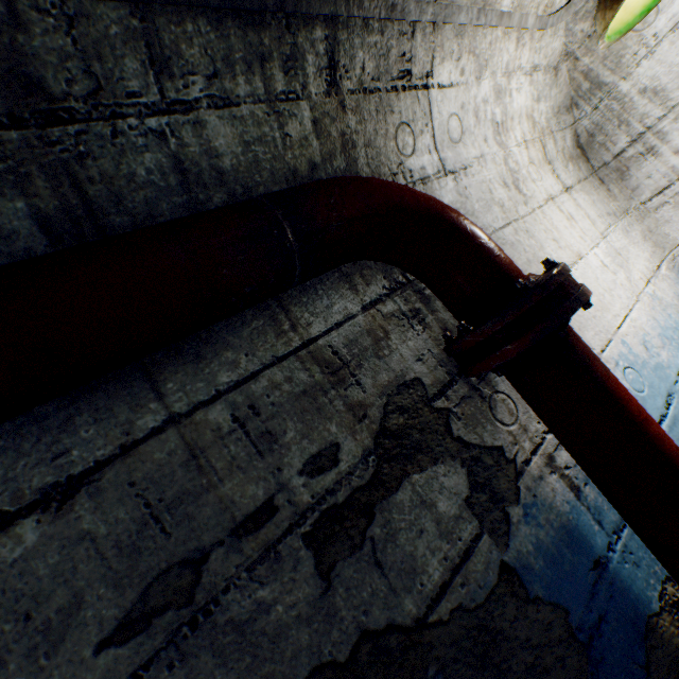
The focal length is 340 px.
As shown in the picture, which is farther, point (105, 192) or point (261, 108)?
point (261, 108)

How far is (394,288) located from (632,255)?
66.4 inches

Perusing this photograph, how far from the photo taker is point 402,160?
4.15ft

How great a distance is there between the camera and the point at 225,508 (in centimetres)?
71

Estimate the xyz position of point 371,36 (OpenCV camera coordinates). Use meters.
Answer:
(0.10, -0.94, 1.06)

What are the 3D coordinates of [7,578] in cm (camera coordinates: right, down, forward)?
(-54, 39, 56)

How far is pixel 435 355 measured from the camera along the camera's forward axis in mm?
1089

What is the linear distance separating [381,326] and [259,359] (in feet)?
1.30

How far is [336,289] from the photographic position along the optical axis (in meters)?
1.02

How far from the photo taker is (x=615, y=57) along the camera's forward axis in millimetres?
1888

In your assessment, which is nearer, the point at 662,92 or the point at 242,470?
the point at 242,470

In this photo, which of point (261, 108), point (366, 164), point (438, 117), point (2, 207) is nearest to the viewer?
point (2, 207)

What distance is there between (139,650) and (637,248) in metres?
2.70

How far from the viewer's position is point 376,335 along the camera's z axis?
1.03 m

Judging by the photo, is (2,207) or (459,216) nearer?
(2,207)

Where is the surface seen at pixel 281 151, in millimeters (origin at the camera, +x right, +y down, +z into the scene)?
(-163, -532, 960)

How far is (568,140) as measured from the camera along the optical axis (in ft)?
6.89

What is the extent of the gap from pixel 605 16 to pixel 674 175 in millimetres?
1301

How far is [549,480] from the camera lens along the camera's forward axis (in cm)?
104

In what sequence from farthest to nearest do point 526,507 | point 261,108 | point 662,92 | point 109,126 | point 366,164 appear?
1. point 662,92
2. point 366,164
3. point 526,507
4. point 261,108
5. point 109,126

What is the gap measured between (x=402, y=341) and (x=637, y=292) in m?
1.51

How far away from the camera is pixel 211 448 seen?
0.74m

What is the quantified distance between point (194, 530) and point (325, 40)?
1.28 meters
